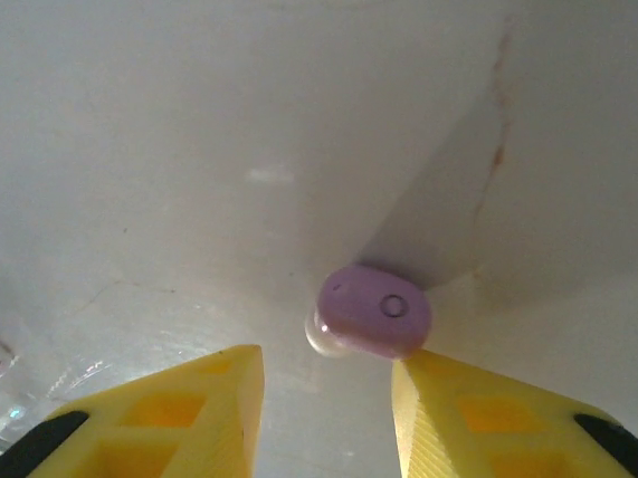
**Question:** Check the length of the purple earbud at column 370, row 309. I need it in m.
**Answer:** Approximately 0.023 m.

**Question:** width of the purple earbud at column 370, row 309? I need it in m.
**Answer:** It measures about 0.016 m.

